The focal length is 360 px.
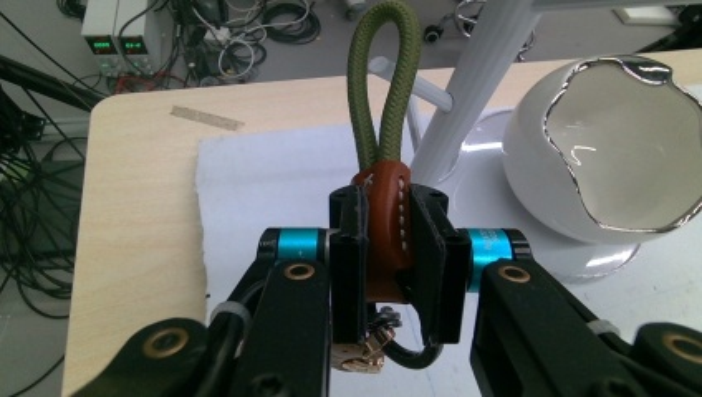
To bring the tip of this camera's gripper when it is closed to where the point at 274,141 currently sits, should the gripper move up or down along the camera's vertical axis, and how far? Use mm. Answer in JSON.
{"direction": "up", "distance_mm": 54}

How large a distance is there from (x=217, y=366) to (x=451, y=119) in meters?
0.146

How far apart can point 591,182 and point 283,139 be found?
261 millimetres

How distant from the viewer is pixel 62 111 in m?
1.061

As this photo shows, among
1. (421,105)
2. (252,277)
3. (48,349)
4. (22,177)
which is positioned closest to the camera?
(252,277)

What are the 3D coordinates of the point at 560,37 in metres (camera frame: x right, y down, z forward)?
(0.869, -0.659, 1.465)

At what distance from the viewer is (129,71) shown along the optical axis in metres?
1.135

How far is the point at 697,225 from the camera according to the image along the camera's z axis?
1.058 feet

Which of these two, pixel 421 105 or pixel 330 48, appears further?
pixel 330 48

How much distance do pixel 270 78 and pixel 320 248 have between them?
1259 mm

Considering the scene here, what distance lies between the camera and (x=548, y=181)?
0.230 m

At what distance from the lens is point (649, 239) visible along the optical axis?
0.756 feet

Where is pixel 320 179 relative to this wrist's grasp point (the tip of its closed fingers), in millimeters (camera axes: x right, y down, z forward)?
(-34, -21, 182)

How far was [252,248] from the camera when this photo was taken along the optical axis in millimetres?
257

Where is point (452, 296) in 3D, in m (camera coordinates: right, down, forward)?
(0.022, 0.022, 0.078)

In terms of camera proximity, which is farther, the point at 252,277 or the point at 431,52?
the point at 431,52

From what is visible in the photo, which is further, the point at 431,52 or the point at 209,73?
the point at 431,52

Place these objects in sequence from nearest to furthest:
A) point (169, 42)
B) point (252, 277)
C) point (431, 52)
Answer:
point (252, 277), point (169, 42), point (431, 52)

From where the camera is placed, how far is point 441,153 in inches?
7.43

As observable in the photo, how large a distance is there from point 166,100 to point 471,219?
296 millimetres

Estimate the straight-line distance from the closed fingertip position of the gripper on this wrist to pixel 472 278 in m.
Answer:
0.039

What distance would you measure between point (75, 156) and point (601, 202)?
46.98 inches

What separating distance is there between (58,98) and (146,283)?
93.9cm

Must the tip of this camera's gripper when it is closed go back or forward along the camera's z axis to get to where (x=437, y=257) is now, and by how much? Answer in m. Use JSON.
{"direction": "back", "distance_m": 0.036}

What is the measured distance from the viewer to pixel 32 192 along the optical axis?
89.1 centimetres

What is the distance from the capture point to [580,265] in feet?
0.888

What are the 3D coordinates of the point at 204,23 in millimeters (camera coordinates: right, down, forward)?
(-516, -616, 1268)
